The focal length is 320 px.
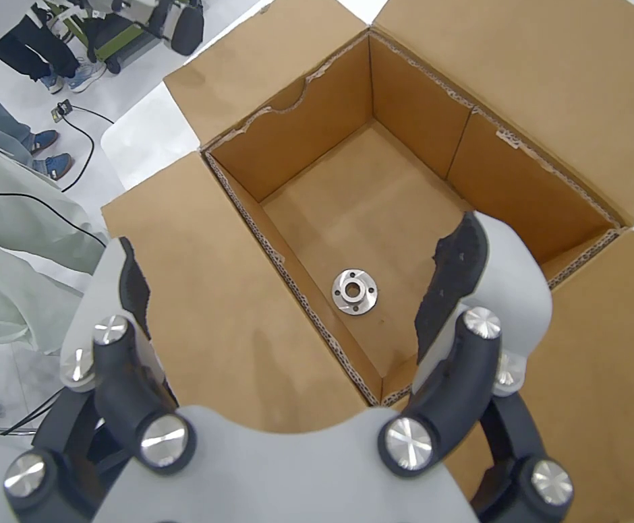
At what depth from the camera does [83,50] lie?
153.6 centimetres

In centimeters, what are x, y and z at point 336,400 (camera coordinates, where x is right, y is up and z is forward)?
(1.2, -10.2, 24.7)

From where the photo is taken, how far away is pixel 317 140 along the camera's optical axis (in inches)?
16.76

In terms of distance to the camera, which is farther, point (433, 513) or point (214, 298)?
point (214, 298)

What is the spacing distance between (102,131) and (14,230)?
1.07m

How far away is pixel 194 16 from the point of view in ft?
1.18

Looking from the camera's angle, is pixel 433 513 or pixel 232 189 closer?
pixel 433 513

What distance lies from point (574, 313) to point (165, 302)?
302 mm

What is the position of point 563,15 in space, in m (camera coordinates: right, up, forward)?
(0.198, 0.193, 0.228)

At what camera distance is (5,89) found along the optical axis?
65.19 inches

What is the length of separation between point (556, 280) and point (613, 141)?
0.11m

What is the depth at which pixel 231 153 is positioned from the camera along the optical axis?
1.152 ft

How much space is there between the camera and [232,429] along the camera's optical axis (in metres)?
0.06

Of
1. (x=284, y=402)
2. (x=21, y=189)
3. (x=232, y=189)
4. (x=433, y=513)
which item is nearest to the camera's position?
(x=433, y=513)

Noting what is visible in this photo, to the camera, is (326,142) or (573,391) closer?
(573,391)

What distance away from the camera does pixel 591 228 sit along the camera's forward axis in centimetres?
25.3

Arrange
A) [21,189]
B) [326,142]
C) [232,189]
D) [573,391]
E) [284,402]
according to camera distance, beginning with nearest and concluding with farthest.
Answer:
[573,391] → [284,402] → [232,189] → [326,142] → [21,189]

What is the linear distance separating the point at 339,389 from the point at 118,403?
201 mm

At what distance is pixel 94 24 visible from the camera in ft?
4.67

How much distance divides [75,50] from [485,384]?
92.56 inches

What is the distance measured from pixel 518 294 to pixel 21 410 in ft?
5.26

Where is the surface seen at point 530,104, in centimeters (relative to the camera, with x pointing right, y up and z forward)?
(17.5, 12.7, 25.1)

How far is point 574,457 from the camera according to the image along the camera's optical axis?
0.500 ft
